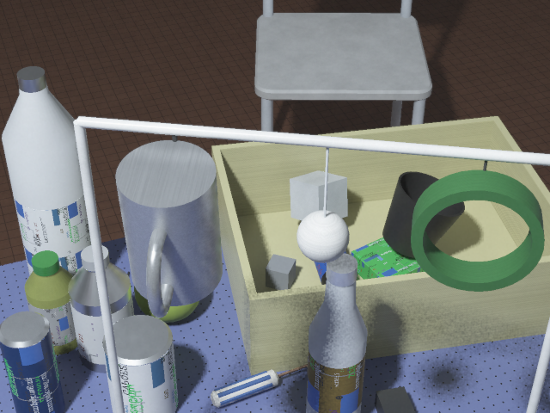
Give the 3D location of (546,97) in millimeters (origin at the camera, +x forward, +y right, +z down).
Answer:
(3241, 900, -360)

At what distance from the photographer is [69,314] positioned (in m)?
1.137

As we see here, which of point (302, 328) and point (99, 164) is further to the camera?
point (99, 164)

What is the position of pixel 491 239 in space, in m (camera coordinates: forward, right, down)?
(1.330, 0.295, 0.045)

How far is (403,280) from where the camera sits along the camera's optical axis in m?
1.092

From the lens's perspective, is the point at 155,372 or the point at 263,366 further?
the point at 263,366

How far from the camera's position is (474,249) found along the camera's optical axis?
1314 millimetres

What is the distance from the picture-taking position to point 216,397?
3.575ft

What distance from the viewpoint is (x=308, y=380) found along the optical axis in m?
1.036

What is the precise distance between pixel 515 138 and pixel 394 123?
1.377 ft

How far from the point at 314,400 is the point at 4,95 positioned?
2.457 meters

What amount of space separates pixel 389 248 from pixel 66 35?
2557 millimetres

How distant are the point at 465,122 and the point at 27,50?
246.0 cm

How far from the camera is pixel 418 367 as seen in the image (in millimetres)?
1150

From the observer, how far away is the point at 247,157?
1308 mm

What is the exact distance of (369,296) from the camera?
1.097 m

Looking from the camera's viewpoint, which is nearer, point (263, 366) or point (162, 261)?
point (162, 261)
